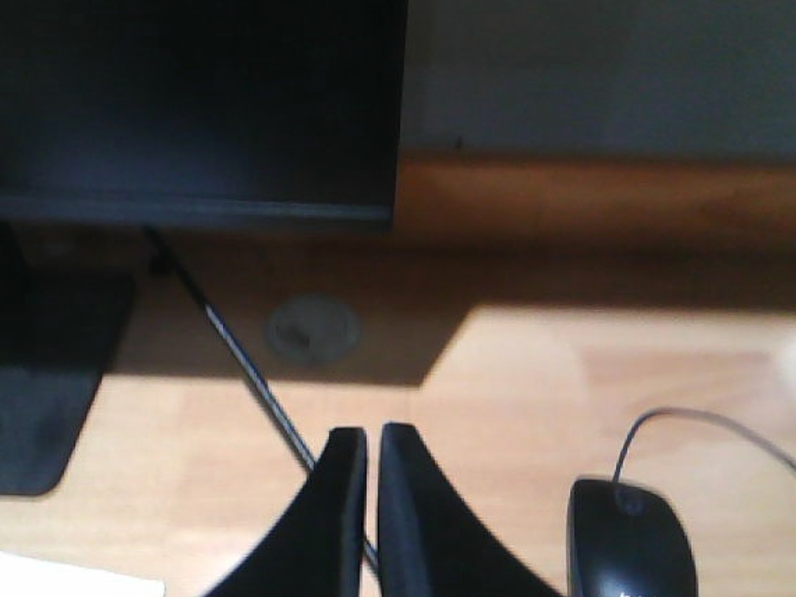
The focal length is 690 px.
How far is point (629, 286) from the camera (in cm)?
54.0
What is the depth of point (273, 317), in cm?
50.2
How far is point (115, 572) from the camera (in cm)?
35.2
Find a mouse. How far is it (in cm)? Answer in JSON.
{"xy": [634, 564], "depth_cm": 34.4}
